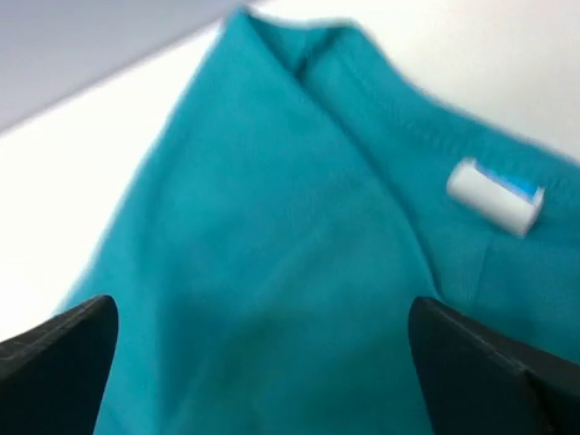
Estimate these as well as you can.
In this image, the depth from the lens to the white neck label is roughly 6 inches.
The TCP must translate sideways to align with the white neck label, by 3 inches right.
